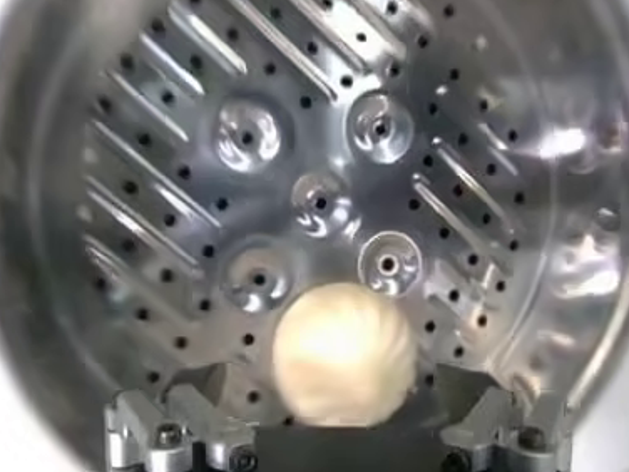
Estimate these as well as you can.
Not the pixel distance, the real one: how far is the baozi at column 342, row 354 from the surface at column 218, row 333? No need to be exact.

roughly 7 cm

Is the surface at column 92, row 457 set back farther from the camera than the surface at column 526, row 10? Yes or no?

no

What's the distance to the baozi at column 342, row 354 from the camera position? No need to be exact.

roughly 26 cm

